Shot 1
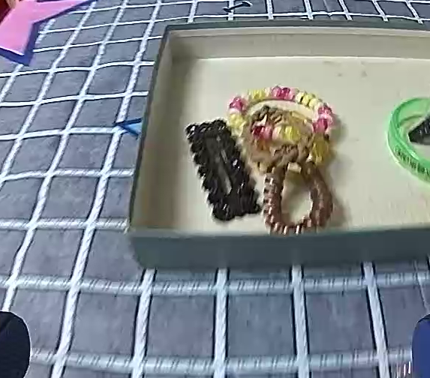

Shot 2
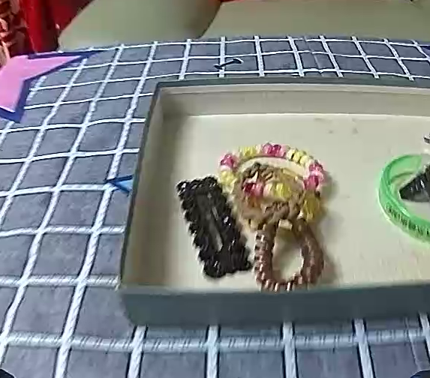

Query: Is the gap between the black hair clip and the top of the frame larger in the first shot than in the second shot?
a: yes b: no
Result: b: no
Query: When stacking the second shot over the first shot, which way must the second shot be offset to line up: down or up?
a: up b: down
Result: a: up
